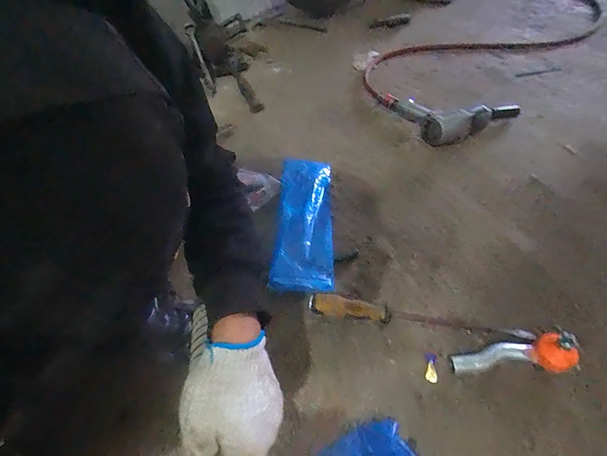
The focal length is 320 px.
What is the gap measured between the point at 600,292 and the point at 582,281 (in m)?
0.024

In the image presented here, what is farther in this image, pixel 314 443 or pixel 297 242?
pixel 297 242

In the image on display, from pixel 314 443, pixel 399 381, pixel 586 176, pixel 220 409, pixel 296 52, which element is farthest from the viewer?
pixel 296 52

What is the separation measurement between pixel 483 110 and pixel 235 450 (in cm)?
80.4

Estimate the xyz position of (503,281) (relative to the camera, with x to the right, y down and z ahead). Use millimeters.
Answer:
(319, 84, 503)

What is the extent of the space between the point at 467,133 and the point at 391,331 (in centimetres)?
49.3

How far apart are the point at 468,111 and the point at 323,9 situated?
3.220 feet

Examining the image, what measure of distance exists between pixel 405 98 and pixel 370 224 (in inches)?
19.00

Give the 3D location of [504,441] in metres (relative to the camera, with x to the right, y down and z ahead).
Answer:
(0.237, 0.252, 0.372)

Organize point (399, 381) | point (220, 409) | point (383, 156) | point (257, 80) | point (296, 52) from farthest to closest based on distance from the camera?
point (296, 52), point (257, 80), point (383, 156), point (399, 381), point (220, 409)

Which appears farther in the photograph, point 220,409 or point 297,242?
point 297,242

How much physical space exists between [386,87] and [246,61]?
513 mm

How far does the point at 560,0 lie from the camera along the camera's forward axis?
0.907m

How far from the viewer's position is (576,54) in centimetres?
74.8

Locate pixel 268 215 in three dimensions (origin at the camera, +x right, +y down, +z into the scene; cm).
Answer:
(-7.2, -2.6, 64.9)

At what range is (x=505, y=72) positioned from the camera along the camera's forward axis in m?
0.893

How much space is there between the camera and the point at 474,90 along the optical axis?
3.255 feet

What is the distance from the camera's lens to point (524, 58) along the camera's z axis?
0.880 metres

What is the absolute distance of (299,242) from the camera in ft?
1.901

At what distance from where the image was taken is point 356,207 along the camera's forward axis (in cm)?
65.9

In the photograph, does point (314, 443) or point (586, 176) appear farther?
point (586, 176)

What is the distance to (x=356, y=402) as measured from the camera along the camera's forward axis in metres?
0.421

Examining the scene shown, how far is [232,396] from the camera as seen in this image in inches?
9.74
